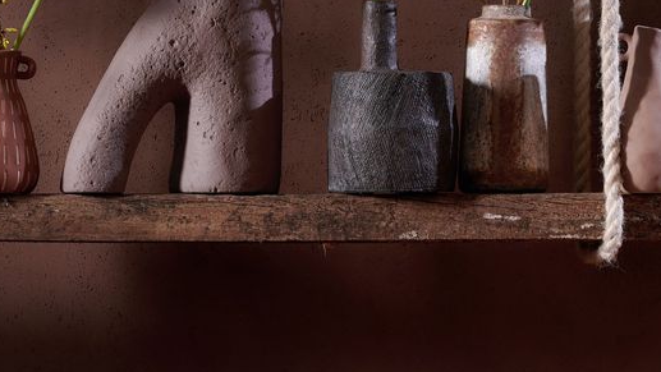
(1) Give me the width of the dark ceramic pot at column 389, row 120, please.
A) 0.10 m
B) 0.21 m
Solution: A
(2) Compute the real length of the dark ceramic pot at column 389, row 120.
A) 0.02 m
B) 0.08 m
C) 0.16 m
D) 0.04 m
Solution: C
(3) What's the depth to the dark ceramic pot at column 389, row 120?
A) 1.77 m
B) 0.84 m
Solution: A
